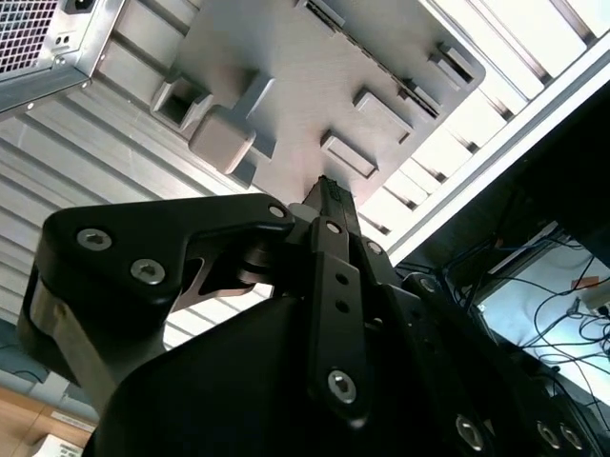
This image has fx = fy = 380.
Q1. How far away from the viewer does the spot at 546,380 sit?
A1. Around 159.1cm.

Q2. distance camera the spot at 117,148
A2. Around 36.6cm.

Q3. If I drew a straight line from the spot at 595,330 to the spot at 117,148, how long would it be?
A3. Around 172.0cm.

